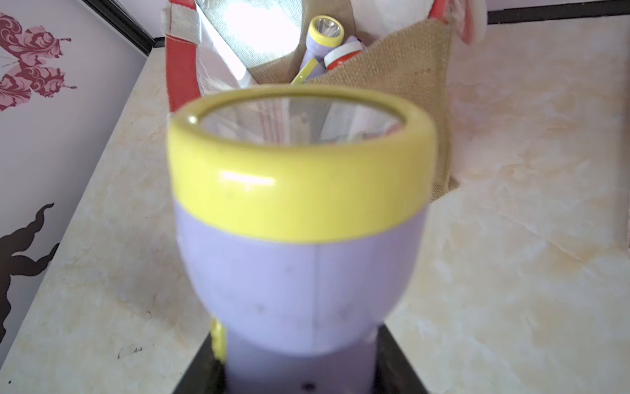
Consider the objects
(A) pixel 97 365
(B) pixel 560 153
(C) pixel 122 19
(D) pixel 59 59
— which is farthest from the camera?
(C) pixel 122 19

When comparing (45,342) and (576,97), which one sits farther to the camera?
(45,342)

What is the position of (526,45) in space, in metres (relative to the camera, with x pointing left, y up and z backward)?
(-0.266, 0.179, -0.383)

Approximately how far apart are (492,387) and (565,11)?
0.42 m

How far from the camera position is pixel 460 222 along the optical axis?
0.36 m

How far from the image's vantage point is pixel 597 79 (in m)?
0.35

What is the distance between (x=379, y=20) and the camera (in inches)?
13.50

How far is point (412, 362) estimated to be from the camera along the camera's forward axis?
343 millimetres

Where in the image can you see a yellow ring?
(300,223)

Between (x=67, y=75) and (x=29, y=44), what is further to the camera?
(x=67, y=75)

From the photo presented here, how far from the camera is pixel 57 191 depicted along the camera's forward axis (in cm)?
62.4

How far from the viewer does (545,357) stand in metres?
0.31

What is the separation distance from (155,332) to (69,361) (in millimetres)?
175

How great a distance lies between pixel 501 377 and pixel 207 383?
13.07 inches

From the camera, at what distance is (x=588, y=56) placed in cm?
35.6

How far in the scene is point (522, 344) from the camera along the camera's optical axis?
0.32 meters

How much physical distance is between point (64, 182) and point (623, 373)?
34.58 inches

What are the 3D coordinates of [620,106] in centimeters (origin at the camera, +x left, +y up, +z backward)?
(-32.2, 9.1, -33.4)
